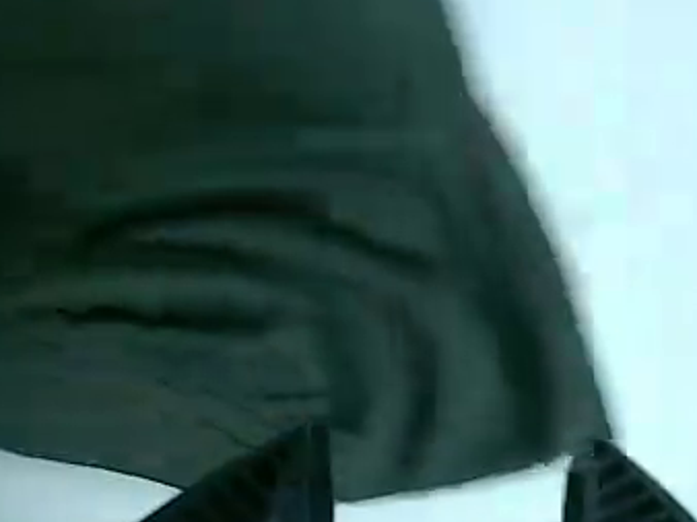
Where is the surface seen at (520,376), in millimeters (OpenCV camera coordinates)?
(45, 30, 239)

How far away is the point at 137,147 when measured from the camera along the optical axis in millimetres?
241

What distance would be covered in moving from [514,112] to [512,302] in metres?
0.049

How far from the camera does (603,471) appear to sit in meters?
0.120

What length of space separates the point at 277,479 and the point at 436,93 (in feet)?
0.476

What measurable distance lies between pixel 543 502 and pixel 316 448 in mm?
125

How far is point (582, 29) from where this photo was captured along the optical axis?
24.6 cm

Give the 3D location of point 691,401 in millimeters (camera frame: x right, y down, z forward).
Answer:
(90, 37, 239)

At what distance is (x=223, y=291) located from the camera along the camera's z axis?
23.9 cm

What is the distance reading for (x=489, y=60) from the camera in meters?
0.245

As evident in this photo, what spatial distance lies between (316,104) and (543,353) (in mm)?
87

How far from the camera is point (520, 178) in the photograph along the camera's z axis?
242 mm

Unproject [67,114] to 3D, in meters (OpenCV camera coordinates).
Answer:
(-0.071, -0.037, 0.242)

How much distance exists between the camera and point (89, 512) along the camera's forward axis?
236 mm

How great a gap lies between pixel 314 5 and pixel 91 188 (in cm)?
7.4

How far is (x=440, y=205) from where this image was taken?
0.242 metres

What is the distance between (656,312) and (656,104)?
0.179 feet

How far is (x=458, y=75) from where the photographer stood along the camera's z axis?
24.4 cm
